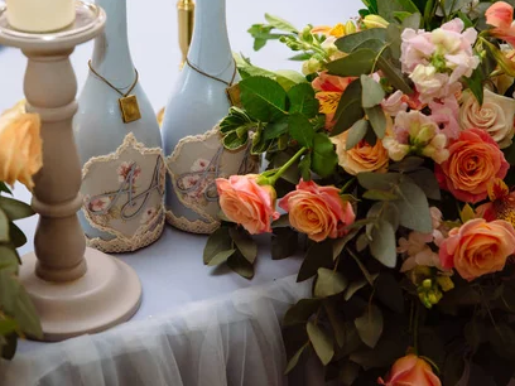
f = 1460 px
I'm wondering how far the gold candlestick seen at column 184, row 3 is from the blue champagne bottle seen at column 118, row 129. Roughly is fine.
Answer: 0.3m
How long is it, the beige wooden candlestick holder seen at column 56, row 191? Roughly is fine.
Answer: 0.3m
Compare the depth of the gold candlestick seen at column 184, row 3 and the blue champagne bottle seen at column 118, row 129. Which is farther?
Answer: The gold candlestick
